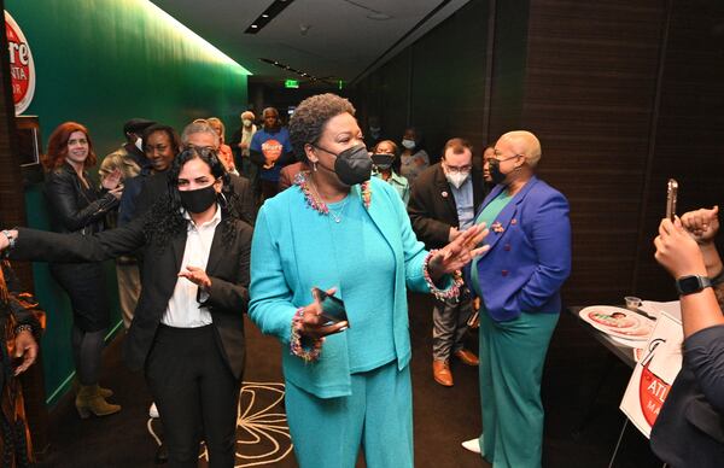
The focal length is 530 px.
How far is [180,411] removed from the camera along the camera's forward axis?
2100 mm

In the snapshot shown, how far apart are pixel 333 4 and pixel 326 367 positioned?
5.21 metres

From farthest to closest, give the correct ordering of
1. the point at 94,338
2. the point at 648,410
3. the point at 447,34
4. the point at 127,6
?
the point at 447,34 → the point at 127,6 → the point at 94,338 → the point at 648,410

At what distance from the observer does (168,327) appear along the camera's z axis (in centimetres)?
211

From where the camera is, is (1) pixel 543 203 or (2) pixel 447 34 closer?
(1) pixel 543 203

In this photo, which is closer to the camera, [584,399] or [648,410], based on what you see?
[648,410]

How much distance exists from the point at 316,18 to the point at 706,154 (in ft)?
15.5

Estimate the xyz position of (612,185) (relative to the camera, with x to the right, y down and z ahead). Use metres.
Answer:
(1.82, -0.35, 3.88)

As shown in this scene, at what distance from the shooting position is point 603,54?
3.70m

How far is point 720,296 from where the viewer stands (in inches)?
57.9

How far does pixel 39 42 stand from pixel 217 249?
238 cm

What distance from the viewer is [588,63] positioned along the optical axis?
3.69m

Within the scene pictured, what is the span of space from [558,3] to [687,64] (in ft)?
3.44

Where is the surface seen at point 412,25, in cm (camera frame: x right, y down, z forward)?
(65, -268, 689)

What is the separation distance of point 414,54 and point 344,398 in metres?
7.25

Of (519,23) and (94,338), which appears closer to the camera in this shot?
(94,338)

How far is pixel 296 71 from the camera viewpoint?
14.1 m

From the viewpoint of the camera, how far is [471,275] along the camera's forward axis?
2.80 metres

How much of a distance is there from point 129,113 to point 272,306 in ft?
14.4

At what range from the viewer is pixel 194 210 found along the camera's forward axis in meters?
2.15

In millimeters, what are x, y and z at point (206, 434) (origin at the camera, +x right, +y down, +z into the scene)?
(-633, 820, 2182)

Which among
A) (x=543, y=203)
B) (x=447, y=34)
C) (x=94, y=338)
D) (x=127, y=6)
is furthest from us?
(x=447, y=34)

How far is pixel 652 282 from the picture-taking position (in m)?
4.05
